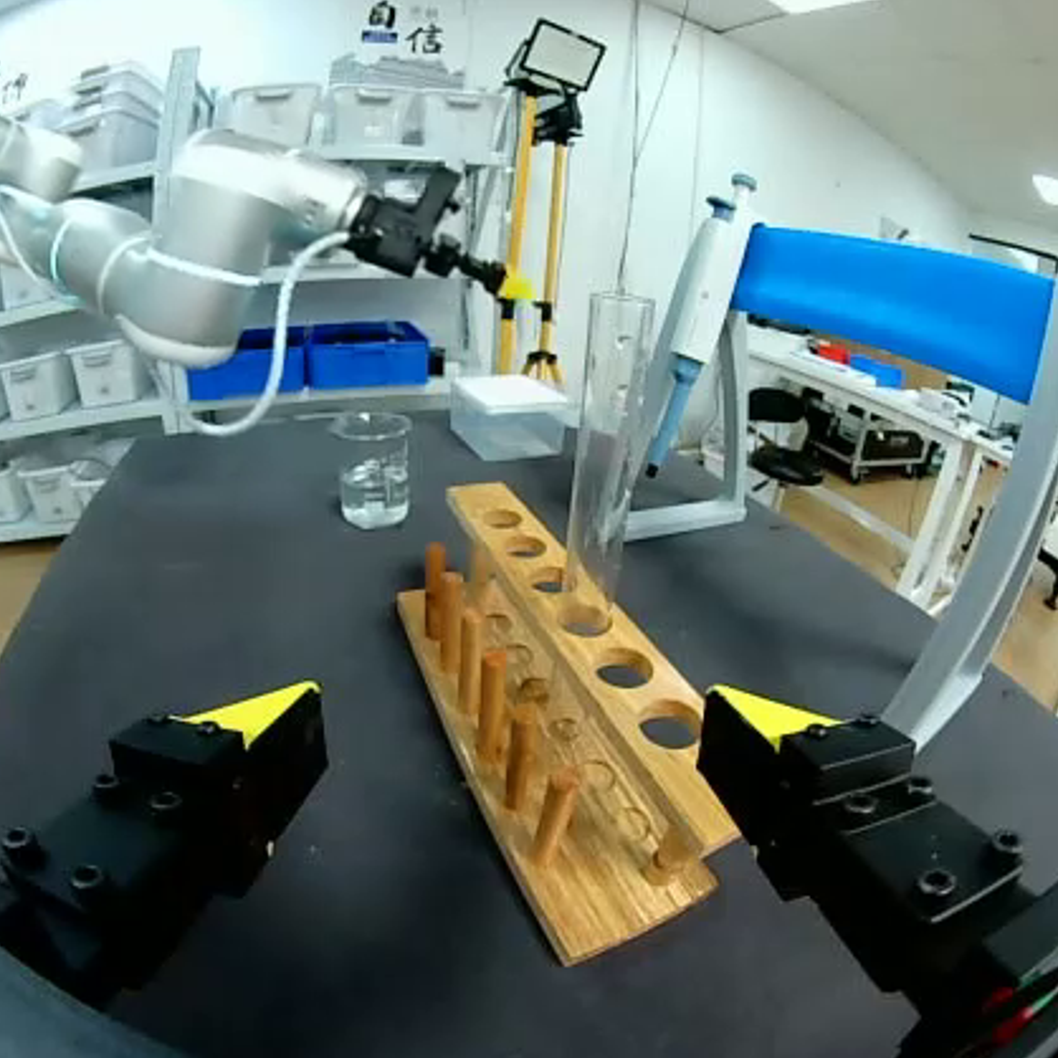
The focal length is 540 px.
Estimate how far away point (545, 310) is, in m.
1.983
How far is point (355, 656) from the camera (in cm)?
29.7
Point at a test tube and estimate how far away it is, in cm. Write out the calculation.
Pixel: (611, 451)
Endpoints: (574, 461), (640, 468)
Apparent span = √((640 − 574)² + (468 − 461)²) = 66 px
Physical span ≈ 2.3 cm
Depth = focal length × physical span / apparent span = 540 × 2.3 / 66 = 18.8 cm
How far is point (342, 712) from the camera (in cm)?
25.6
